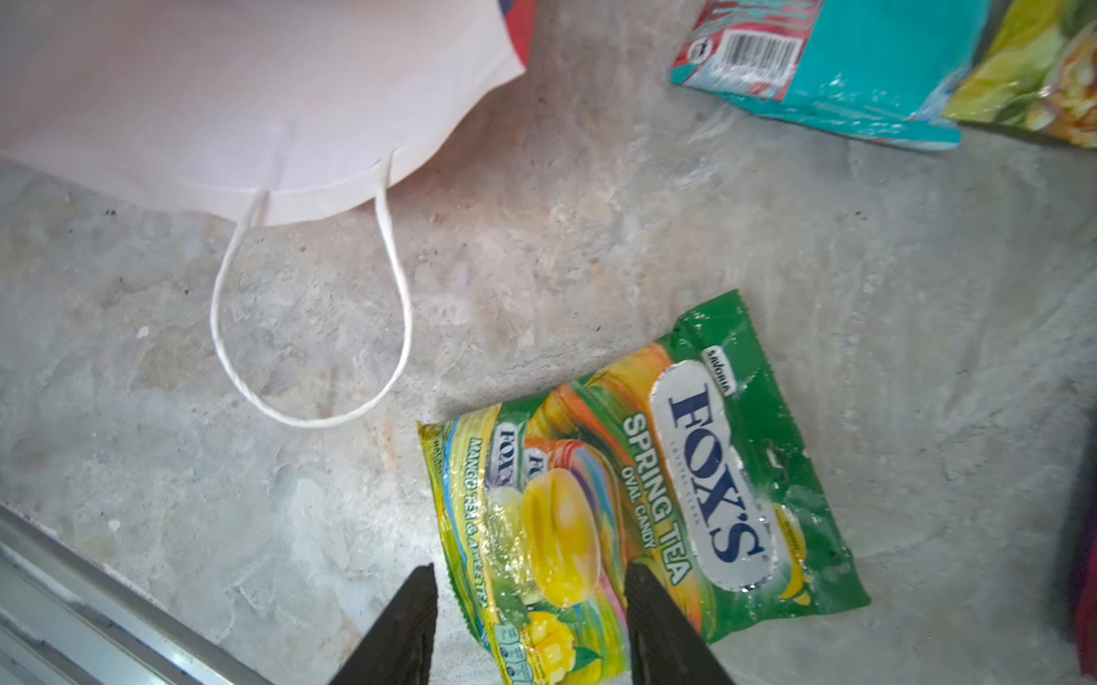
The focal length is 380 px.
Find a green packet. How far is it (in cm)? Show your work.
Pixel: (641, 492)
Edge pixels: (456, 594), (803, 446)
Apparent size = √((803 − 456)² + (594 − 446)²) = 377 px
Actual size ≈ 16.6 cm
Depth = focal length × actual size / apparent size = 380 × 16.6 / 377 = 16.7 cm
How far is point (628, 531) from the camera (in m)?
0.162
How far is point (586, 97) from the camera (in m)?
0.223
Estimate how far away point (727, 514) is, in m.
0.169
